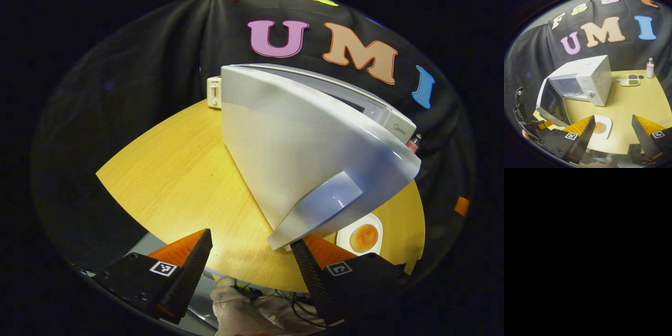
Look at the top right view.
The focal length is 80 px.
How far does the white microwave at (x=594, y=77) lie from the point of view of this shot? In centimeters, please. 32.2 cm
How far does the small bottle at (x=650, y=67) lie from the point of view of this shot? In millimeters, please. 395 mm
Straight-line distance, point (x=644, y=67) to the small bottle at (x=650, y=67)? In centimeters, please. 16.7 cm
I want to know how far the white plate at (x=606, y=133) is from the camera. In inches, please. 11.1 in
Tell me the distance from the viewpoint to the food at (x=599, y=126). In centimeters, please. 31.1 cm
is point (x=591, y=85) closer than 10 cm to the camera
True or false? false
